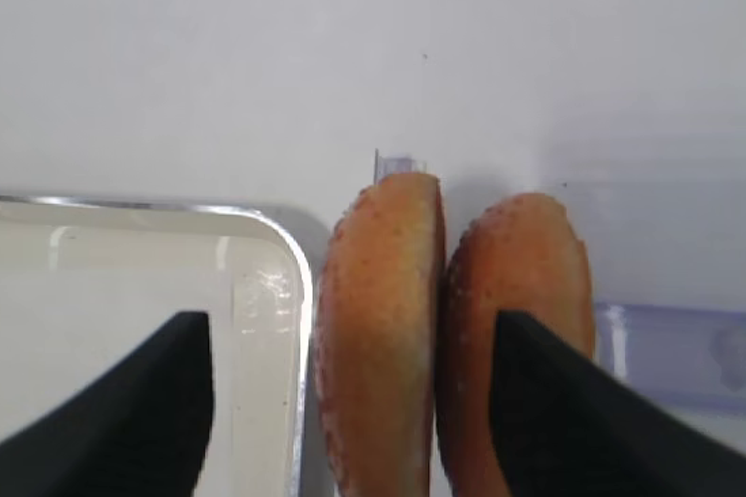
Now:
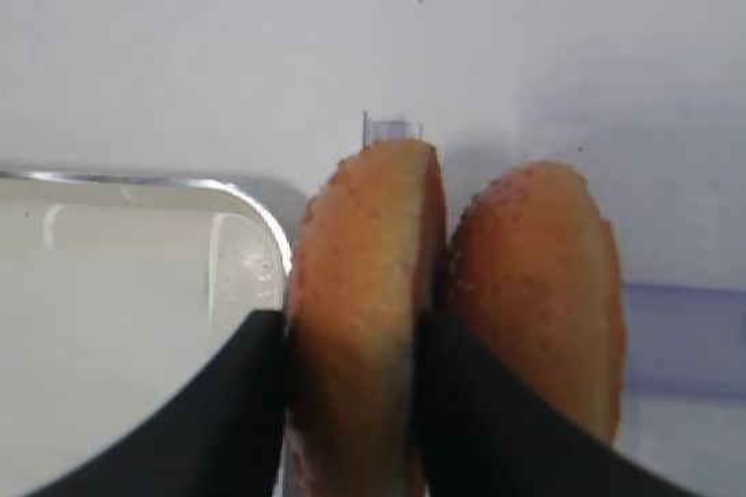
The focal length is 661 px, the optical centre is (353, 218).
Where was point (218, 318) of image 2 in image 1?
[240, 333]
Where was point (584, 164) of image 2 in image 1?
[570, 197]
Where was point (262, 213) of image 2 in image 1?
[285, 237]
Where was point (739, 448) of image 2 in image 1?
hidden
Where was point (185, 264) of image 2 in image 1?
[212, 283]
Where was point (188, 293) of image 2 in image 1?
[214, 311]
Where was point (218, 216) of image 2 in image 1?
[239, 240]
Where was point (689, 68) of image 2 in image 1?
[661, 114]
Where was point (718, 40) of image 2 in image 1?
[685, 90]
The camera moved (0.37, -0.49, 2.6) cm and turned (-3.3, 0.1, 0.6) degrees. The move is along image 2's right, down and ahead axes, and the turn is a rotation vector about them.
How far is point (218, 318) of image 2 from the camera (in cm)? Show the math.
In image 1: (240, 333)
Lens distortion: small
Without the rotation = (240, 333) rotated by (3.3, -0.1, -0.6) degrees = (241, 295)
Shift in x = 241 - 218 = 23 px
Pixels from centre = 241 - 353 = -112 px
Depth = (focal length * move right - pixels from centre * move ahead) / shift = (661 * 0.37 - (-112) * 2.6) / 23 = (244.57 - (-291.2)) / 23 = 535.77 / 23 = 23.3 cm
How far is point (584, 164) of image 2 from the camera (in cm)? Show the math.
In image 1: (570, 197)
Lens distortion: small
Without the rotation = (570, 197) rotated by (3.3, -0.1, -0.6) degrees = (569, 157)
Shift in x = 569 - 584 = -15 px
Pixels from centre = 569 - 353 = 216 px
Depth = (focal length * move right - pixels from centre * move ahead) / shift = (661 * 0.37 - 216 * 2.6) / (-15) = (244.57 - 561.6) / (-15) = -317.03 / (-15) = 21.1 cm
